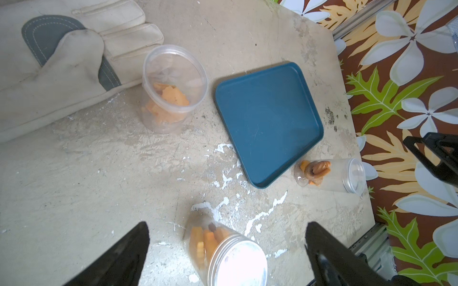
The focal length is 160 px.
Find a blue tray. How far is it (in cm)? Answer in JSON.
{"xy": [264, 101], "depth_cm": 38.2}
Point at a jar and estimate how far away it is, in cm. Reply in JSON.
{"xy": [344, 178], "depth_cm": 30.2}
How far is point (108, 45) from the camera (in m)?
0.231
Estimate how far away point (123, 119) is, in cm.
23.5
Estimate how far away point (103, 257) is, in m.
0.068
